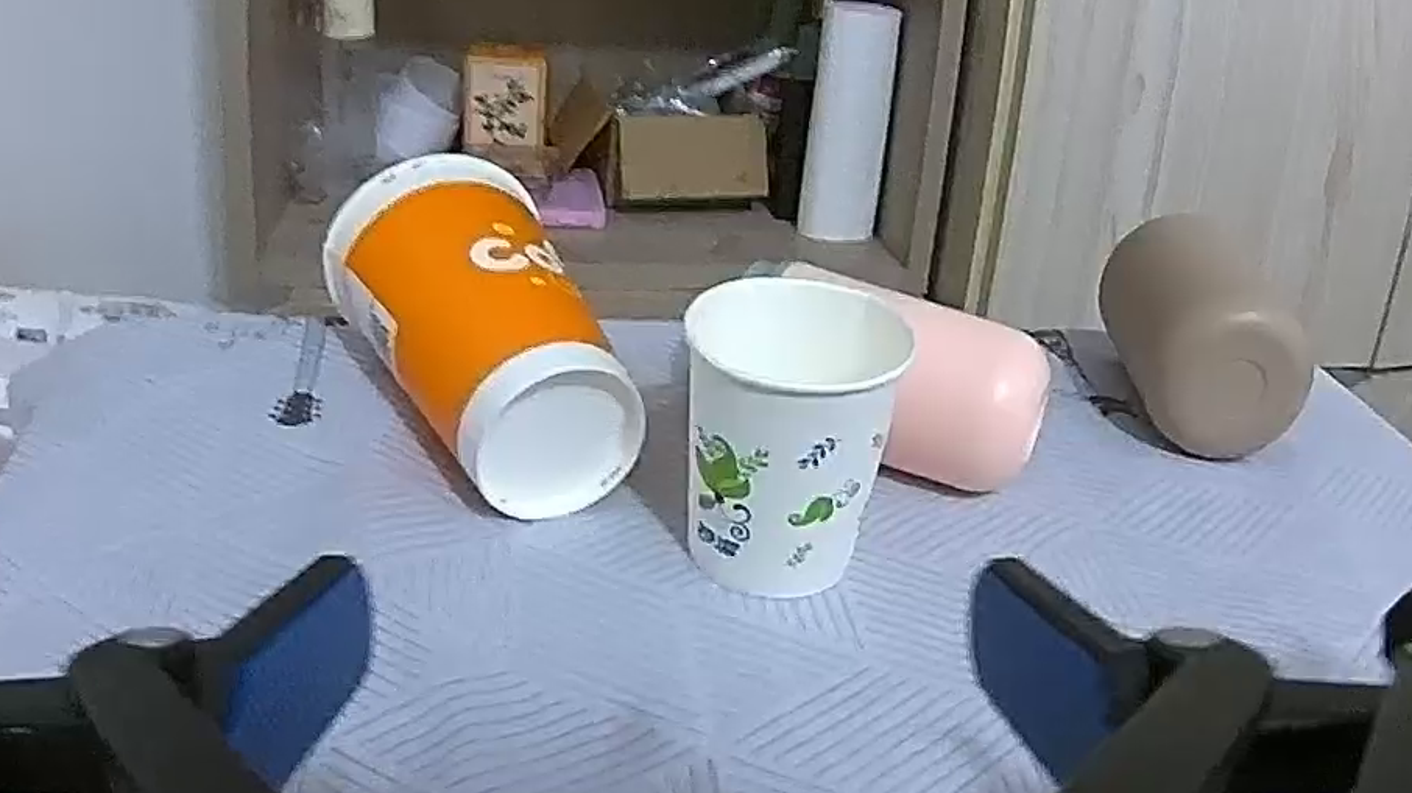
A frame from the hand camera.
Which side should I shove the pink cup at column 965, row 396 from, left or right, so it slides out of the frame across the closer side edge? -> Left
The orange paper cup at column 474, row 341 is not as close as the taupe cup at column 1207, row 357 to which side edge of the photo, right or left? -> Right
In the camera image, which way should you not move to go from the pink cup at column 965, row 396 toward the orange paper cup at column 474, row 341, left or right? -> Right
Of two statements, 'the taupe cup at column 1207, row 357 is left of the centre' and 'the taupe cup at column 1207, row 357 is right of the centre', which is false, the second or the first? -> The first
